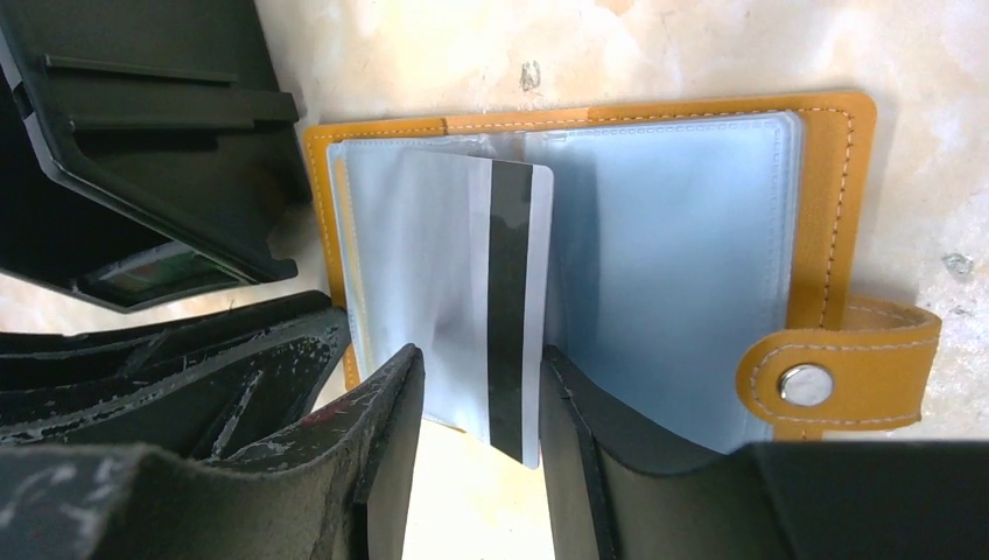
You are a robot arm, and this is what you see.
the card holder at [867, 338] left or right of hand: Right.
camera range to the card holder at [867, 338]: 94 mm.
